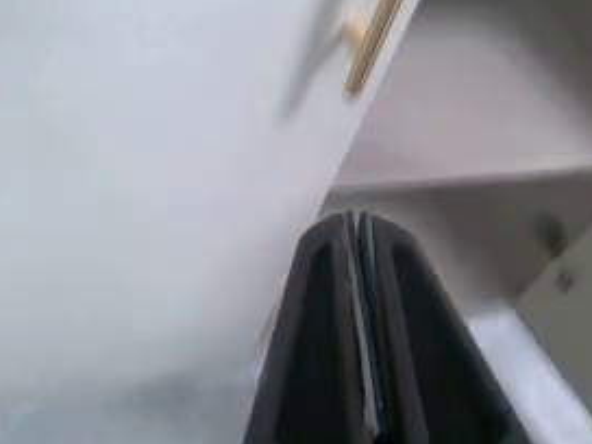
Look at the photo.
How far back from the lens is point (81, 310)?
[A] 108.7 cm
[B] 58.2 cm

[B]

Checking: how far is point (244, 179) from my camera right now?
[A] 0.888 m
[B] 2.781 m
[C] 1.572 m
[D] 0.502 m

[D]

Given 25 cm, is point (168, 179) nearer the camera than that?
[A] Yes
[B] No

[B]

